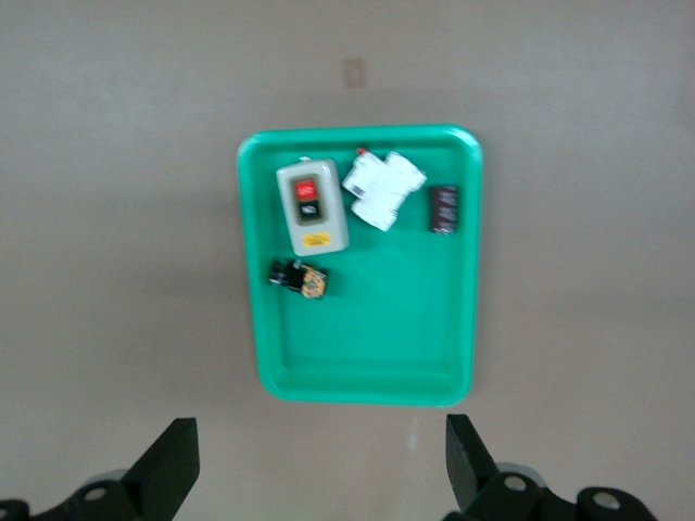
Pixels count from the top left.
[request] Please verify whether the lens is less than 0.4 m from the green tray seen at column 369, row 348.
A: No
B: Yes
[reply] A
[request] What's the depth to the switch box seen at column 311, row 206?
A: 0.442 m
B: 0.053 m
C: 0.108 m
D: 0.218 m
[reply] A
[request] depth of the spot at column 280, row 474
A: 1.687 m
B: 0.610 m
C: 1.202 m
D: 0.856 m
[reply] B
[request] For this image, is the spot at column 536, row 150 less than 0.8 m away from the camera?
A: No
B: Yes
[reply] B
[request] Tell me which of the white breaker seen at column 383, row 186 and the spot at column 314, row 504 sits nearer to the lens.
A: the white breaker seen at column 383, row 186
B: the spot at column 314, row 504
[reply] A
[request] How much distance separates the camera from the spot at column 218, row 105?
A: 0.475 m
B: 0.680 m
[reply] A
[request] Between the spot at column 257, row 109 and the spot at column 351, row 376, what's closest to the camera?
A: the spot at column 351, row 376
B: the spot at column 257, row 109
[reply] B
